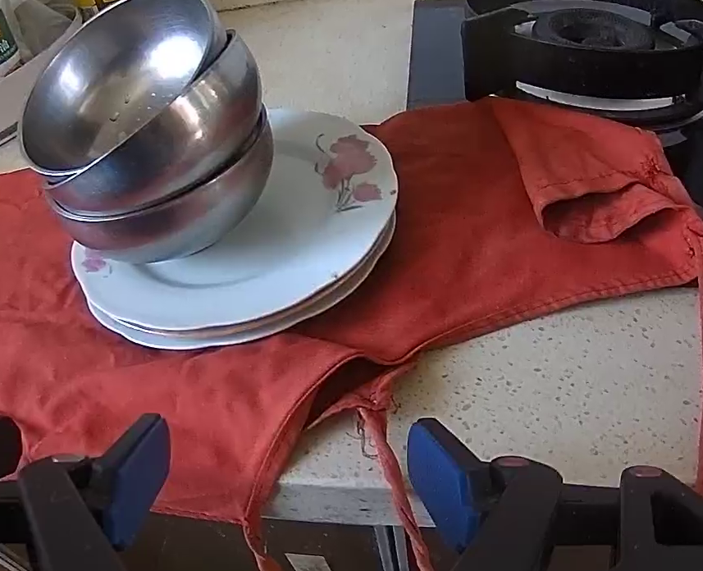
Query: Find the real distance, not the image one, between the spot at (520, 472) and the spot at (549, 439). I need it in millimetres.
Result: ~145 millimetres
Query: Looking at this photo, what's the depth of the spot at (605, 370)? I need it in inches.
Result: Close to 9.7 inches.
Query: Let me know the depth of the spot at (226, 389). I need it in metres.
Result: Around 0.248 metres.
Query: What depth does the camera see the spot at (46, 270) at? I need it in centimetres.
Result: Looks like 34.4 centimetres.
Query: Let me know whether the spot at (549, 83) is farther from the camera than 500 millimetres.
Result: No
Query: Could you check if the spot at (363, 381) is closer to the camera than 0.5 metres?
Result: Yes
